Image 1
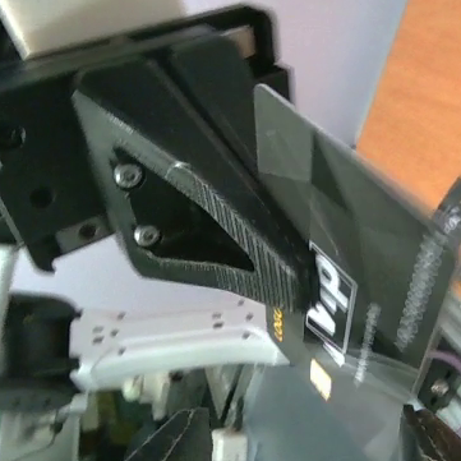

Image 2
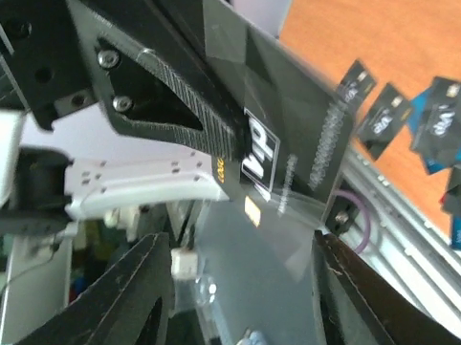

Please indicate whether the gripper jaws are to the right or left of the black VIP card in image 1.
left
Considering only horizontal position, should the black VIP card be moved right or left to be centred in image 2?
left
